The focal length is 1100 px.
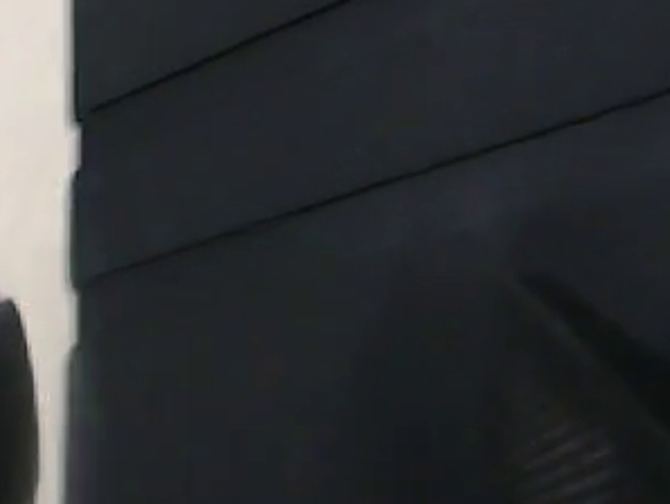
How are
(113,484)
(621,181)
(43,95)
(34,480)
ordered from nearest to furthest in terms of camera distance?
(34,480), (621,181), (113,484), (43,95)

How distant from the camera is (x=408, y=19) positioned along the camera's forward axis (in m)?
0.200

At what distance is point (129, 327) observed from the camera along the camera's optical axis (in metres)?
0.219

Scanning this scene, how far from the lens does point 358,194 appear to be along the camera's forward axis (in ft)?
0.649

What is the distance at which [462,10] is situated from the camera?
19.5 centimetres

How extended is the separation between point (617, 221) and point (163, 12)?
0.364 feet

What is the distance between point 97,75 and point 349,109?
6.8 cm

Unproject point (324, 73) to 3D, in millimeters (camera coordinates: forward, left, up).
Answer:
(207, 2, 34)

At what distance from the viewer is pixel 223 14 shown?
22.4cm

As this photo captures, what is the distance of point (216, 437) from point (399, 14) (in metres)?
0.083

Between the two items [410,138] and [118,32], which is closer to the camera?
[410,138]

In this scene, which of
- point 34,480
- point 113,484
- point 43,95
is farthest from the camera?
point 43,95

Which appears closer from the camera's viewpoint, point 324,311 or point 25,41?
point 324,311

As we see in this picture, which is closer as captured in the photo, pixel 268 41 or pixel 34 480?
pixel 34 480

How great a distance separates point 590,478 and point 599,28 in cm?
10.6

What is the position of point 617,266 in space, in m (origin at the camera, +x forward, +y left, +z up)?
(0.171, -0.042, -0.002)

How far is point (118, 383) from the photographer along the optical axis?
216mm

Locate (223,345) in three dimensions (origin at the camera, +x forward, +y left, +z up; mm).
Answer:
(205, 20, -17)

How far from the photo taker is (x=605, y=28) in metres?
0.180

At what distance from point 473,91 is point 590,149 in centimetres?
2.4

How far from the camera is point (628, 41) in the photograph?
178mm

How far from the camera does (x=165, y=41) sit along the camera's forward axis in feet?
0.760

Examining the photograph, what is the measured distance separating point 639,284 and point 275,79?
8.1 cm
